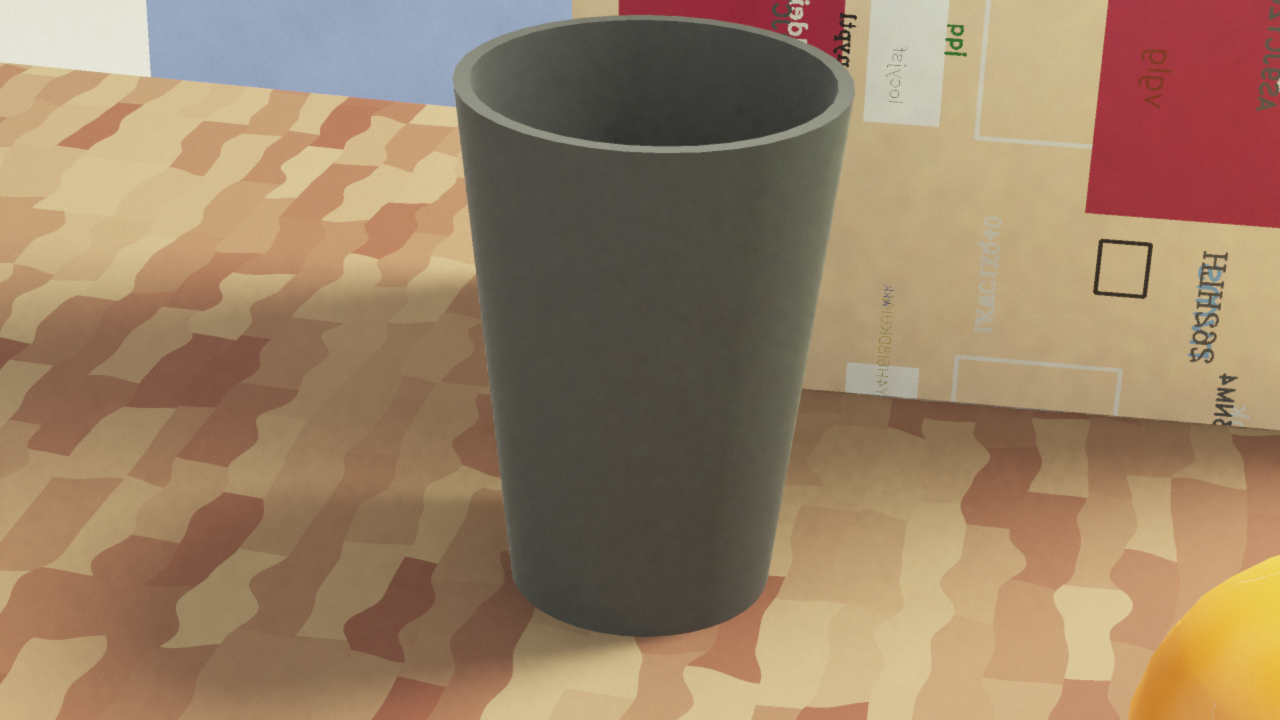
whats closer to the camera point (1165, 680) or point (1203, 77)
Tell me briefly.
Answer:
That would be point (1165, 680).
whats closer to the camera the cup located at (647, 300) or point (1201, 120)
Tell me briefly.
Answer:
That would be the cup located at (647, 300).
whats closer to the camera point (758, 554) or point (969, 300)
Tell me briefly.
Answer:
That would be point (758, 554).
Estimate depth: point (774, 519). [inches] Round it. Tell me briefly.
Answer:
Around 20 inches.
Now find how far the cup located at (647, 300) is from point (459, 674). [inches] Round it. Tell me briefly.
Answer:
Close to 3 inches.
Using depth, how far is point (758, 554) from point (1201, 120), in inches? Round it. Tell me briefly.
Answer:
6 inches
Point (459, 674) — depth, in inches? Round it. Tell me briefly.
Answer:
That's 19 inches.
